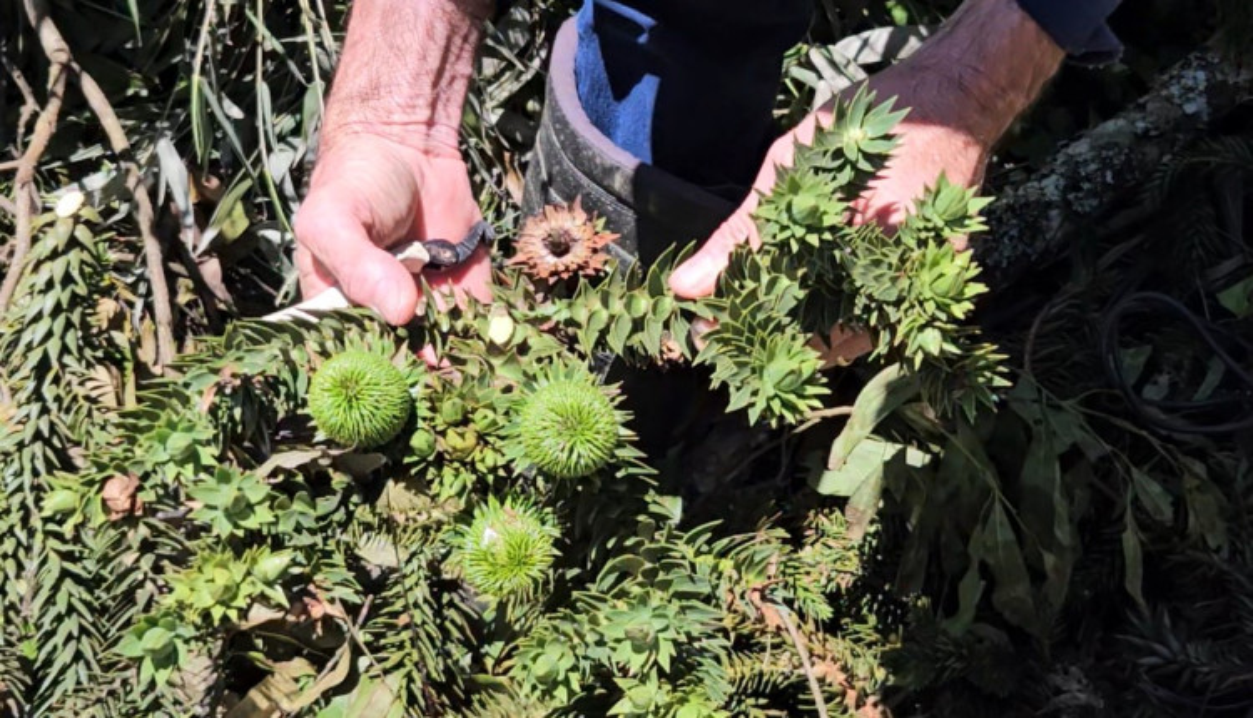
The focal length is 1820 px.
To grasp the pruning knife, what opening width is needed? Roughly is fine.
18 mm
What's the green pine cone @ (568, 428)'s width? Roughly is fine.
48 mm
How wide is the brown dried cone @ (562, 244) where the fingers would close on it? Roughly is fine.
54 mm
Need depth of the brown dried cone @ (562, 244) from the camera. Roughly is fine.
962 mm
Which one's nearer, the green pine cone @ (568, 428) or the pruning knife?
The green pine cone
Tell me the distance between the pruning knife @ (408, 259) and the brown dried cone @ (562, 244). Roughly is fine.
133 mm
